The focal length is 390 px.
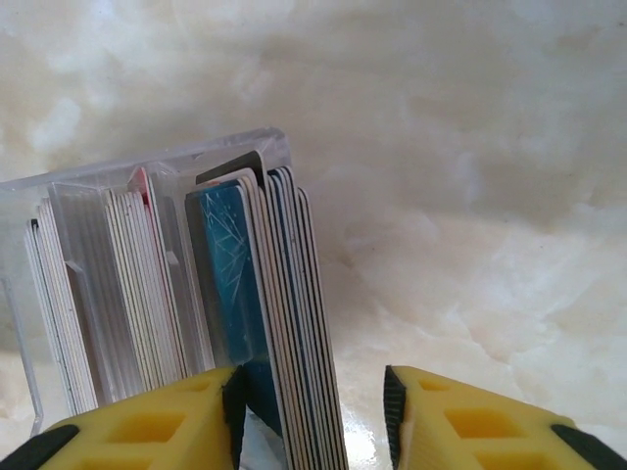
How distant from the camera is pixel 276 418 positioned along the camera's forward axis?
0.086 meters

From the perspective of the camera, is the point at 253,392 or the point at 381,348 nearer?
the point at 253,392

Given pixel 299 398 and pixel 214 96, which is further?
pixel 214 96

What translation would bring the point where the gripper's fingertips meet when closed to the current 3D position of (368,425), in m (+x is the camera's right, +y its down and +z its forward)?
(0.022, 0.040, 0.061)

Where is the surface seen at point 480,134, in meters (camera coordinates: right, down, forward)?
(0.058, -0.036, 0.132)

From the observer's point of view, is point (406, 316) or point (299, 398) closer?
point (299, 398)

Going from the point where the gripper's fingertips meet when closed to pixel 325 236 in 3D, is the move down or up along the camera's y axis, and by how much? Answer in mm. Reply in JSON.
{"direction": "up", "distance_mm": 36}

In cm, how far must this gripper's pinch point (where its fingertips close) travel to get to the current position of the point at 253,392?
1.5

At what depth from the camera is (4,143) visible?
15.7 centimetres

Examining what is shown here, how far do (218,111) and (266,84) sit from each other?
0.020 metres

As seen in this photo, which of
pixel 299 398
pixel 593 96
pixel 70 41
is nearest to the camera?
pixel 299 398

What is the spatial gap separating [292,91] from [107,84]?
7.3 centimetres

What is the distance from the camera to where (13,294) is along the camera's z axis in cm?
16.7

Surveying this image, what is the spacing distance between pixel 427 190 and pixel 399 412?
8.2cm

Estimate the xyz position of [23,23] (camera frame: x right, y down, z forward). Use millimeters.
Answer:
(-113, -83, 148)

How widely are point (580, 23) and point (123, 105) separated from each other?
162 millimetres

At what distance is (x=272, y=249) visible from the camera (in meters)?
0.084

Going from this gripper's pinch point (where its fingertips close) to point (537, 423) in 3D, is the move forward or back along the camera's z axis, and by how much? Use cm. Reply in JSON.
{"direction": "back", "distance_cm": 3.0}

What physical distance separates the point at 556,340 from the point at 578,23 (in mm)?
108

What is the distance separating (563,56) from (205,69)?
123mm

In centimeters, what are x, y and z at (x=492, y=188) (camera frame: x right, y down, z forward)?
(6.3, -1.8, 13.4)

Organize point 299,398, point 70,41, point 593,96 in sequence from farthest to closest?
point 70,41
point 593,96
point 299,398

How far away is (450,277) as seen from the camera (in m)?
0.141

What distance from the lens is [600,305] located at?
13.5 centimetres

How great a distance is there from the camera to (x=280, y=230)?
0.277 ft

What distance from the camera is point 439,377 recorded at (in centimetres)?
8.2

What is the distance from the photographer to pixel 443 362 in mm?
146
